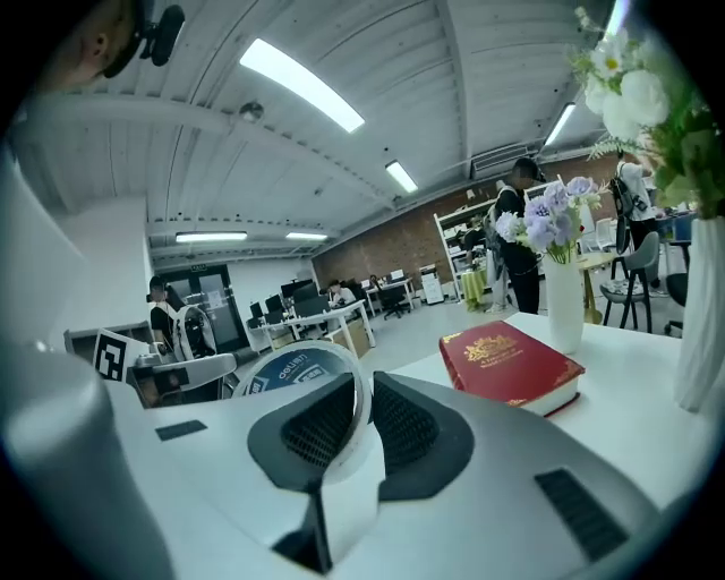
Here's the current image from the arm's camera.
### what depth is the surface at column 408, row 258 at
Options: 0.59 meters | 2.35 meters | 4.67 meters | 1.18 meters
4.67 meters

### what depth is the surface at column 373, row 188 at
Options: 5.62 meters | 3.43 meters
3.43 meters

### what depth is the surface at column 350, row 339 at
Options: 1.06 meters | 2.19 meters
2.19 meters

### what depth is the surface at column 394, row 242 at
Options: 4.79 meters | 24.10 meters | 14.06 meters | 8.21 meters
4.79 meters

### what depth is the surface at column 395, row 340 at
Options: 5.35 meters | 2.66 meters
2.66 meters

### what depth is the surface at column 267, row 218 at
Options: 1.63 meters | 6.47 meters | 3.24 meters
3.24 meters

